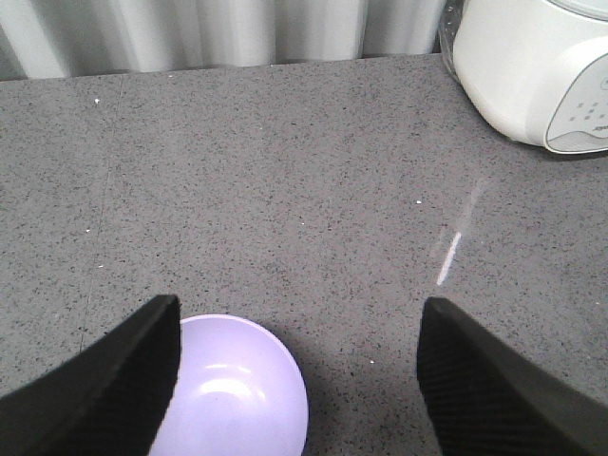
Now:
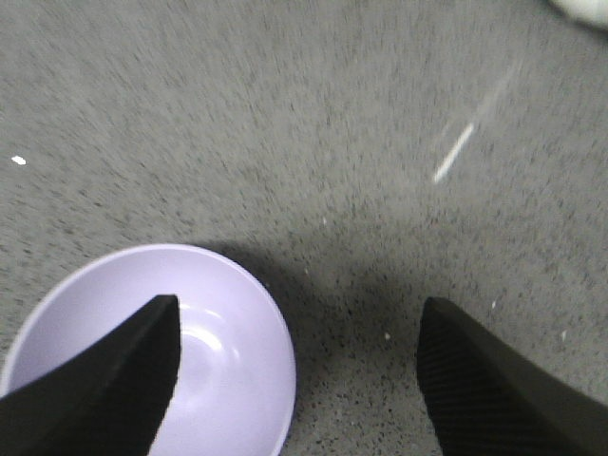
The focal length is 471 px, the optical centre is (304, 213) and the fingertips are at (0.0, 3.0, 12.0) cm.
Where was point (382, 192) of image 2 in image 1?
[373, 279]
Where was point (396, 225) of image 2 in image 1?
[385, 303]
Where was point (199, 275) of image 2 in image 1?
[235, 338]
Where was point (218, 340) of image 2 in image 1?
[248, 391]
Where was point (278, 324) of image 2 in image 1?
[294, 369]
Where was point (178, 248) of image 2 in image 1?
[220, 316]
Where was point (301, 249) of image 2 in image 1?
[312, 324]
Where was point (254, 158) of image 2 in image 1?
[273, 256]
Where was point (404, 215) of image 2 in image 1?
[391, 296]
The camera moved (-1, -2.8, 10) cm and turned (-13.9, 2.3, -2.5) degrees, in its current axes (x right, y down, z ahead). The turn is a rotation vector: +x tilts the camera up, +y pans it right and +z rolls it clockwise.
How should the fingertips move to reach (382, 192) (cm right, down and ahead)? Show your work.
In image 1: (373, 279)
Lens distortion: small
Without the rotation = (373, 279) rotated by (13.9, -2.3, 2.5) degrees = (353, 167)
Shift in x = 353 - 382 = -29 px
Pixels from centre = 353 - 304 = 49 px
Depth = (focal length * move right - pixels from centre * move ahead) / shift = (471 * (-1) - 49 * 10) / (-29) = (-471 - 490) / (-29) = -961 / (-29) = 33.1 cm
Right of the camera = (x - centre x) * depth / focal length = (382 - 304) * 33.1 / 471 = 5.5 cm
Down from the camera = (y - centre y) * depth / focal length = (192 - 213) * 33.1 / 471 = -1.5 cm
Offset = (right, down, depth) - fingertips = (5.5, -1.5, 33.1) - (0.0, 3.0, 12.0) = (5.5, -4.5, 21.1) cm
Is that point where the fingertips would close? no
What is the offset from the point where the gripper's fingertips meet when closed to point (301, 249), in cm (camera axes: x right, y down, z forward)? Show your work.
In image 1: (312, 324)
Lens distortion: small
Without the rotation = (312, 324) rotated by (13.9, -2.3, 2.5) degrees = (291, 208)
Shift in y = 208 - 249 = -41 px
Pixels from centre = 208 - 213 = -5 px
Depth = (focal length * move down - pixels from centre * move ahead) / shift = (471 * (-2.8) - (-5) * 10) / (-41) = (-1318.8 - (-50)) / (-41) = -1268.8 / (-41) = 30.9 cm
Right of the camera = (x - centre x) * depth / focal length = (301 - 304) * 30.9 / 471 = -0.2 cm
Down from the camera = (y - centre y) * depth / focal length = (249 - 213) * 30.9 / 471 = 2.4 cm
Offset = (right, down, depth) - fingertips = (-0.2, 2.4, 30.9) - (0.0, 3.0, 12.0) = (-0.2, -0.6, 18.9) cm
Is that point where the fingertips would close? no
